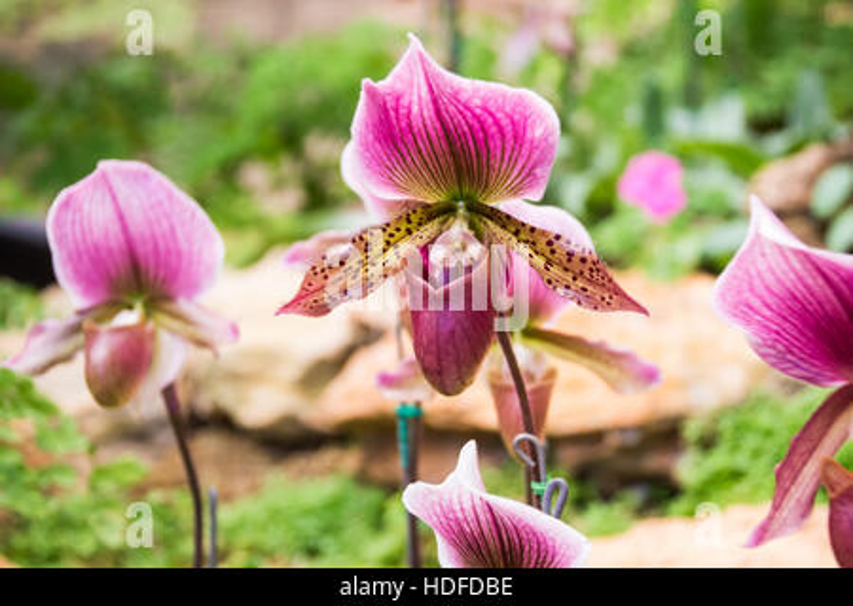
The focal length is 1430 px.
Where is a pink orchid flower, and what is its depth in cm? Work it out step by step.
Pixel: (438, 192)
Edge pixels: (412, 36), (465, 385)
Apparent span = √((465 - 412)² + (385 - 36)²) = 353 px
True span ≈ 8.8 cm
Depth = focal length × true span / apparent span = 1430 × 8.8 / 353 = 35.6 cm
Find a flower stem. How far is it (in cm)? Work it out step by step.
Pixel: (188, 470)
Edge pixels: (171, 383), (199, 567)
Apparent span = √((199 - 171)² + (567 - 383)²) = 186 px
True span ≈ 5.7 cm
Depth = focal length × true span / apparent span = 1430 × 5.7 / 186 = 43.8 cm
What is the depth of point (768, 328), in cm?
34.3
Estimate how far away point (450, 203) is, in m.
0.371
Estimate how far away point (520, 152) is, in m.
0.351
